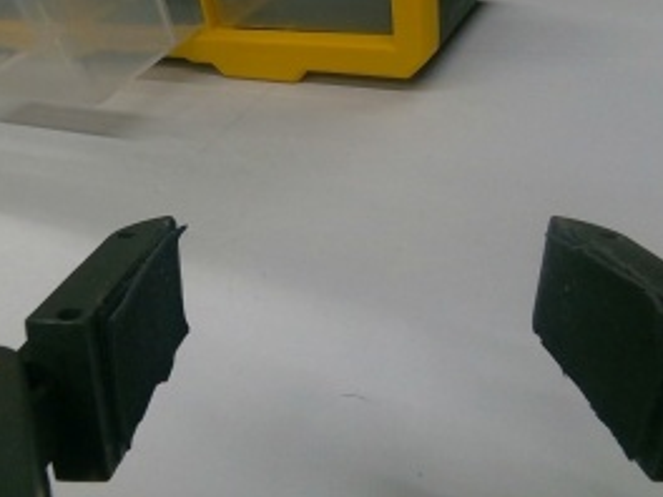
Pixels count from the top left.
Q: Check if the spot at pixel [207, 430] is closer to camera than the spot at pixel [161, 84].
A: yes
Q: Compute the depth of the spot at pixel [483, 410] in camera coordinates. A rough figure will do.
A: The distance between the camera and the spot at pixel [483, 410] comes out to 14 cm.
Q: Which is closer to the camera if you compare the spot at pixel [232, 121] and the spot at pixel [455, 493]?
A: Between the spot at pixel [455, 493] and the spot at pixel [232, 121], the nearer to the camera turns out to be the spot at pixel [455, 493].
